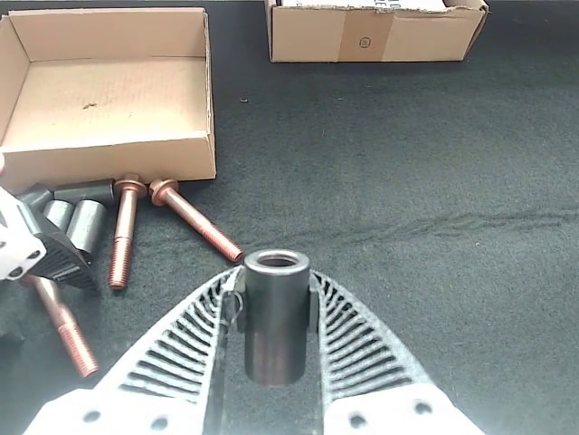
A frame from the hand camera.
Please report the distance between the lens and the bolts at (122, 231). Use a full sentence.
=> Looking through the camera, the bolts at (122, 231) is about 26.2 cm away.
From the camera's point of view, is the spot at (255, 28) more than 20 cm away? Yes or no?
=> Yes
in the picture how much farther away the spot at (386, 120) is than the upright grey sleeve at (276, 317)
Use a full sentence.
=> With the upright grey sleeve at (276, 317) set to zero depth, the spot at (386, 120) sits at 22.9 cm.
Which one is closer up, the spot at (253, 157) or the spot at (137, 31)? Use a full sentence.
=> Of the spot at (137, 31) and the spot at (253, 157), the one nearer the lens is the spot at (253, 157).
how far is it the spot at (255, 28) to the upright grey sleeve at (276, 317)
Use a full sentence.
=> The direct distance between the spot at (255, 28) and the upright grey sleeve at (276, 317) works out to 38.6 cm.
